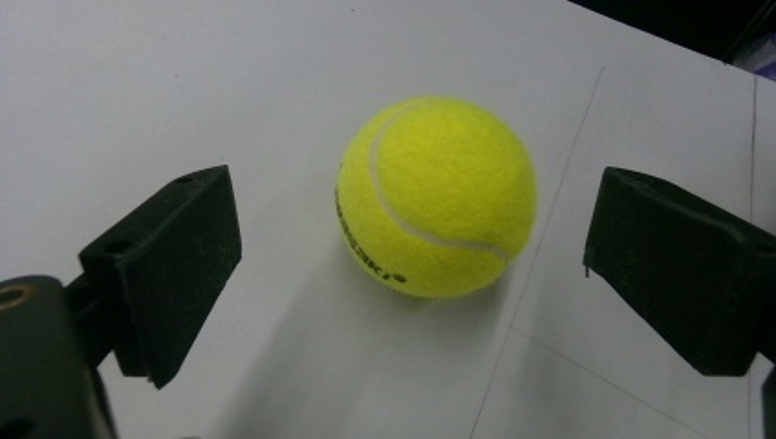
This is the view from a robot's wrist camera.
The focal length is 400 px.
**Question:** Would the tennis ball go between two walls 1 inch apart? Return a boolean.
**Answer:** False

